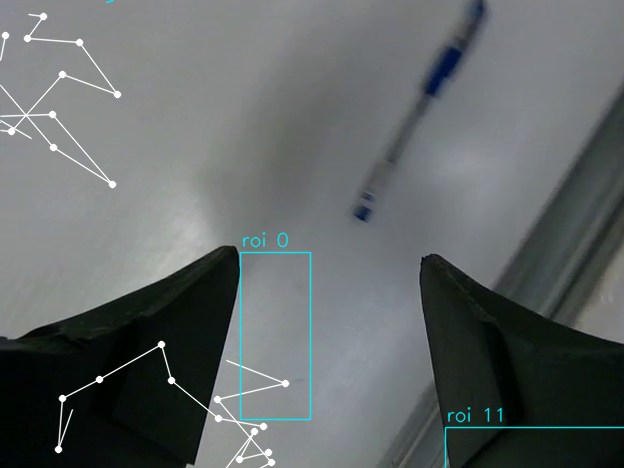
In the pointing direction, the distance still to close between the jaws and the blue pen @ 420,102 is 13.1 cm.
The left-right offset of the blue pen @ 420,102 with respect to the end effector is 5.0 cm right.
